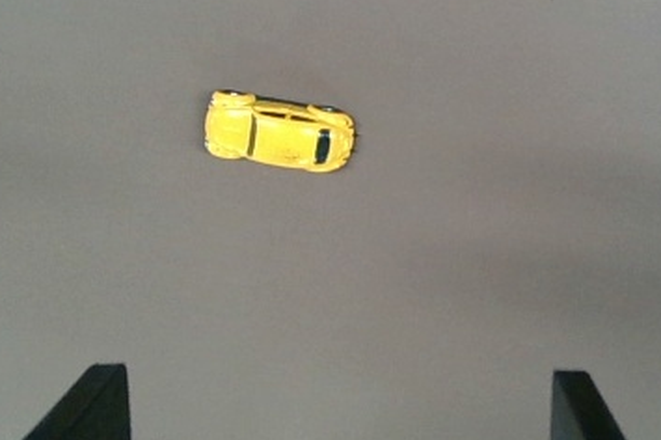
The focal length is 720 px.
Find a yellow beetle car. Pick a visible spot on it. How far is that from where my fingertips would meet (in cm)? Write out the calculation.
Where the fingertips would meet: at (346, 384), depth: about 16.4 cm
Yellow beetle car: at (263, 129), depth: about 49.7 cm
Forward = object depth - fingertip depth = 49.7 - 16.4 = 33.3 cm
Right of the fingertips: about -7.9 cm
Down from the fingertips: about -5.5 cm
Distance = sqrt(forward^2 + right^2 + down^2) = sqrt(33.3^2 + (-7.9)^2 + (-5.5)^2) = 34.7 cm
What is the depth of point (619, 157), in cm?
54.0
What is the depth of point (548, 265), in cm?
55.9
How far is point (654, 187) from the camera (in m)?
0.545
